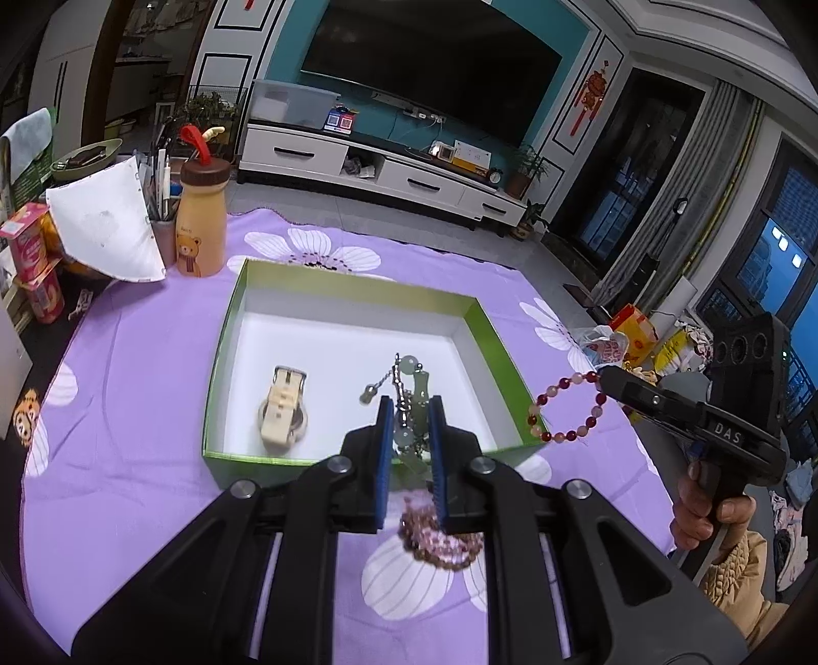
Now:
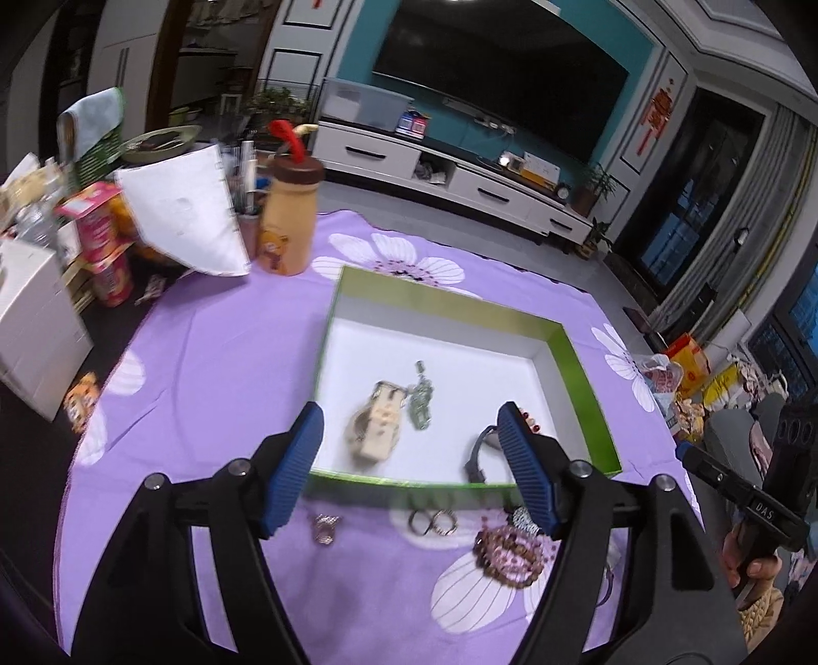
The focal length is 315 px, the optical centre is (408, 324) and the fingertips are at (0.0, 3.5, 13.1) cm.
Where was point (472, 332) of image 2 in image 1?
[384, 314]
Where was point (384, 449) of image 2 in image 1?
[282, 431]
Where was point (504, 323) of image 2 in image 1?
[418, 303]
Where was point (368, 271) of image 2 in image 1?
[275, 264]
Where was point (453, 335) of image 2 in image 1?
[366, 319]
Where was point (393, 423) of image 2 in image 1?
[290, 406]
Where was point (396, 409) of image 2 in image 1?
[294, 392]
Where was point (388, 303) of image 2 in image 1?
[296, 292]
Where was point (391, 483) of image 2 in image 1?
[287, 462]
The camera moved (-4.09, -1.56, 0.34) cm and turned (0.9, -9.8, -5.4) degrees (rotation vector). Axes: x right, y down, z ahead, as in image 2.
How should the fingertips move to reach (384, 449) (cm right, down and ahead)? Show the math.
Same point in image 1: (282, 431)
Lens distortion: too large to triangulate
Depth ~ 19.9 cm
Right of the camera ~ -1.6 cm
Down from the camera ~ 8.4 cm
From the fingertips = (right, down, depth) - fingertips = (-1.6, 8.4, 19.9) - (0.0, 3.5, 13.1) = (-1.6, 4.9, 6.8) cm
Between the fingers? no
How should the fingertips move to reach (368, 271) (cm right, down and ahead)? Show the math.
Same point in image 1: (275, 264)
Lens distortion: too large to triangulate
Depth ~ 30.6 cm
Right of the camera = (x - centre x) * depth / focal length = (368 - 408) * 30.6 / 315 = -3.9 cm
Down from the camera = (y - centre y) * depth / focal length = (271 - 324) * 30.6 / 315 = -5.1 cm
From the fingertips = (right, down, depth) - fingertips = (-3.9, -5.1, 30.6) - (0.0, 3.5, 13.1) = (-3.9, -8.6, 17.5) cm
Between the fingers? no
